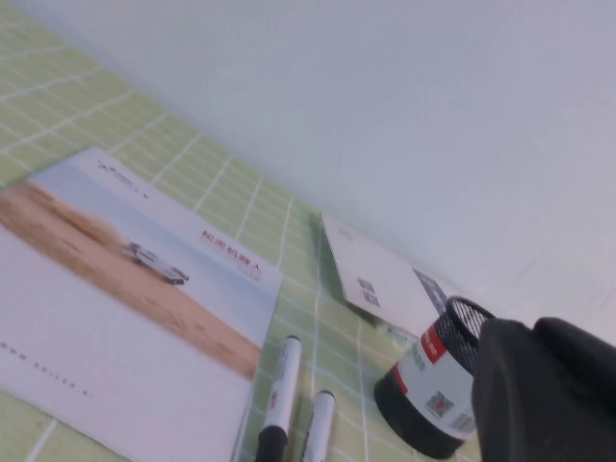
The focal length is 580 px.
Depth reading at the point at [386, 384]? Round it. Approximately 47 cm.
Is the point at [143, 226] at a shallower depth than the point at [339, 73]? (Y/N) Y
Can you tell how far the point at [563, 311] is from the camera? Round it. Roughly 83 cm from the viewpoint.
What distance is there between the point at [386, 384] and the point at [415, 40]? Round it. I'd say 43 cm.
